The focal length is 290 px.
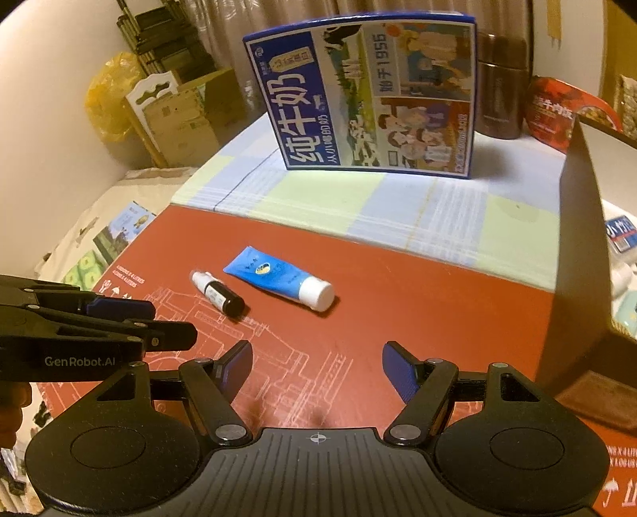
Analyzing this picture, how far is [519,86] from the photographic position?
1.106ft

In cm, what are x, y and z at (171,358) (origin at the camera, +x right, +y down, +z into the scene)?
(-15.2, 8.8, 27.8)

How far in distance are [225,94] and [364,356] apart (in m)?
1.224

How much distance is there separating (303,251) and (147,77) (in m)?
1.451

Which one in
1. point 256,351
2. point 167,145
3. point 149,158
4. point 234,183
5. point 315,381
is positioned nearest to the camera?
point 315,381

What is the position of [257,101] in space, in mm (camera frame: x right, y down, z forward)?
(-368, -1079, 1603)

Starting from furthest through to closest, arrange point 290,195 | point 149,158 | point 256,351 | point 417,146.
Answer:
point 149,158, point 290,195, point 417,146, point 256,351

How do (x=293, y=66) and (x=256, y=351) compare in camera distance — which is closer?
(x=256, y=351)

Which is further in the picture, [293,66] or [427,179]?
[427,179]

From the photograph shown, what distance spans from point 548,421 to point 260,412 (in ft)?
0.732

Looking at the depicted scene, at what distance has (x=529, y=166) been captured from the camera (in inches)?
13.96

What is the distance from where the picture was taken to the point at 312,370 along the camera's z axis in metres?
0.247

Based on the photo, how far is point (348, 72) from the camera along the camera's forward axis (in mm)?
291

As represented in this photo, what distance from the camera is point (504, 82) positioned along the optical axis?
0.337 metres

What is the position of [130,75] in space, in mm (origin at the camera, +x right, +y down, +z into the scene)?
(-929, -992, 1016)

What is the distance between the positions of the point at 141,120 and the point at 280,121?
1.173 meters

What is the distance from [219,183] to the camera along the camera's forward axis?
0.477 m

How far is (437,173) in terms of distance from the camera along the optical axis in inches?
14.52

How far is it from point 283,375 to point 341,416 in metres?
0.064

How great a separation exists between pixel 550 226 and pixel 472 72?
0.672ft

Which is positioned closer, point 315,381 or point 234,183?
point 315,381

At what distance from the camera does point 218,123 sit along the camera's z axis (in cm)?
106.0

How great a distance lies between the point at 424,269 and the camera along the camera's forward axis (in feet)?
0.945
